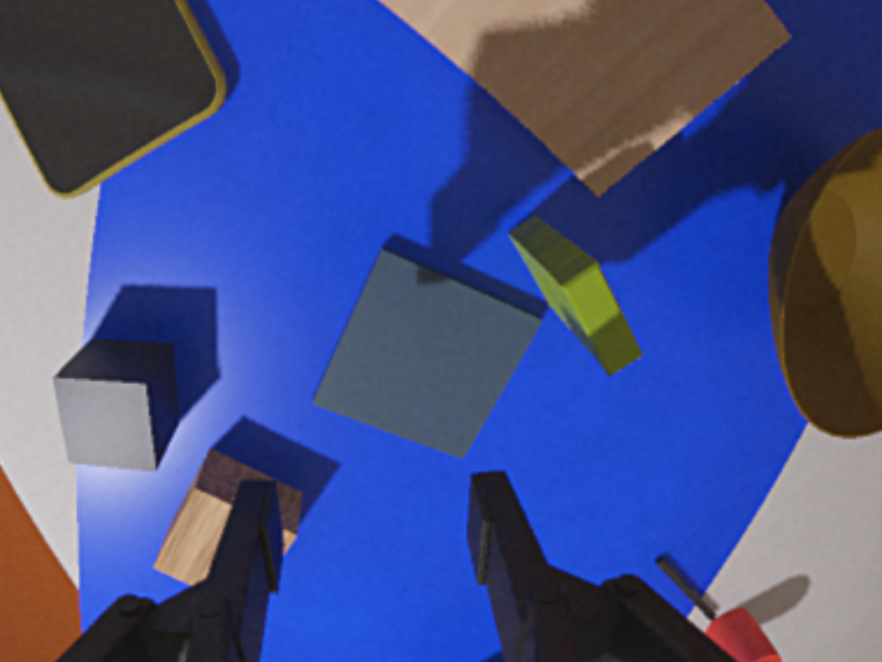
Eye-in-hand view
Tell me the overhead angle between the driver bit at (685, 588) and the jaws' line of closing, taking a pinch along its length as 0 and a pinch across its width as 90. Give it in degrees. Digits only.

48

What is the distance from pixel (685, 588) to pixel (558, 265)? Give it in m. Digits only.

0.202

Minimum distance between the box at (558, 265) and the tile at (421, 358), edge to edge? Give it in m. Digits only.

0.005

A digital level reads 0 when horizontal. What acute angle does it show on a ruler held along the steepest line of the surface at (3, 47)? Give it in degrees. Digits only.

0

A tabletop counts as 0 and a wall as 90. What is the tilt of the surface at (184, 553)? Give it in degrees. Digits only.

0

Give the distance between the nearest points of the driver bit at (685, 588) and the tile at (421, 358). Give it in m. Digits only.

0.116

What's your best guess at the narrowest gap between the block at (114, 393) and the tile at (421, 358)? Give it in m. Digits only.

0.049

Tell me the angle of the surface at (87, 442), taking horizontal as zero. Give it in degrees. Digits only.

0

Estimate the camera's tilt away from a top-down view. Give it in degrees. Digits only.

23

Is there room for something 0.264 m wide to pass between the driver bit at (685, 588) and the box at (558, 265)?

No

